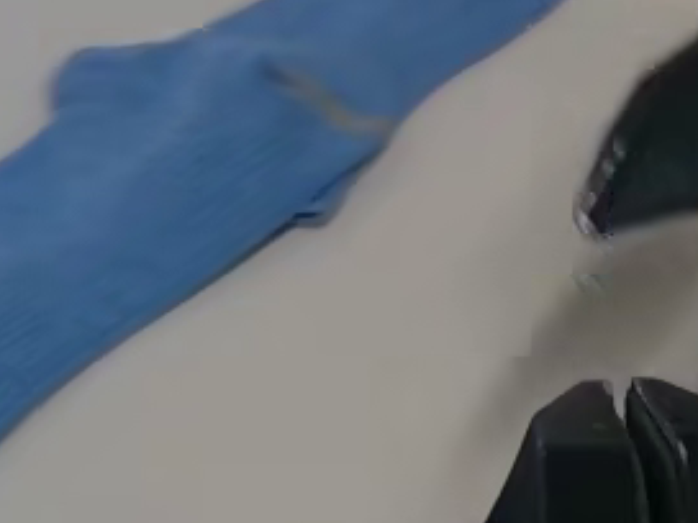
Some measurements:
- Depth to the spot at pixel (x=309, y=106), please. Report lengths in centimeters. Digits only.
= 31.3
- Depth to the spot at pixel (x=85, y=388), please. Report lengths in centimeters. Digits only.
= 25.0
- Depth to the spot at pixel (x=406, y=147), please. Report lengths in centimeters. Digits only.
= 31.3
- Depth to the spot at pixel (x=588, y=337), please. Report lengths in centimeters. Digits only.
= 25.1
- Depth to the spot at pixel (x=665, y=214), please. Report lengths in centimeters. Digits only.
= 17.4
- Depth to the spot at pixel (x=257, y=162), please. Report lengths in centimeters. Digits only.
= 29.5
